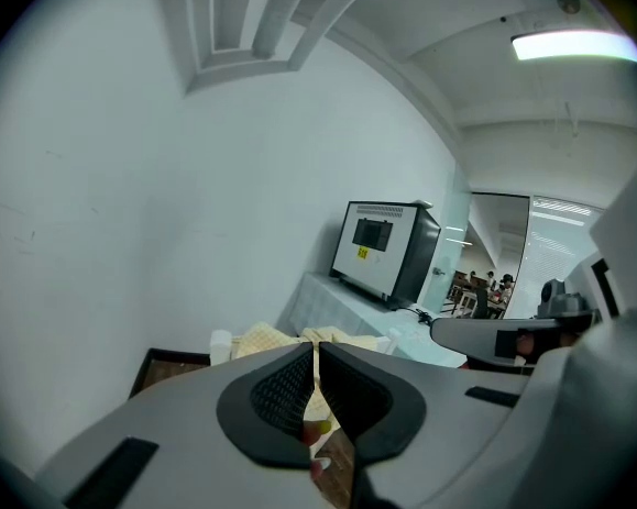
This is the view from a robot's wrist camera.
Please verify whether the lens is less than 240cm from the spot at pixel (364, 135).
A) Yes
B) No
A
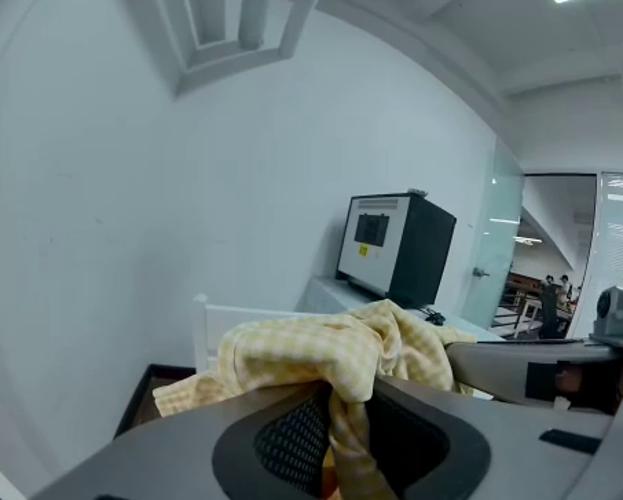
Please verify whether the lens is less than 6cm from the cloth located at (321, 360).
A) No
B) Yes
A
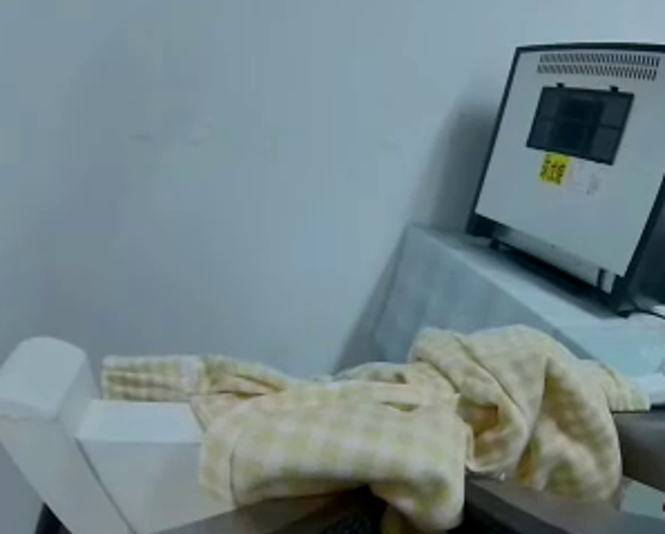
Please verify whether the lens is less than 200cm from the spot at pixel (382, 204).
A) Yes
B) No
A
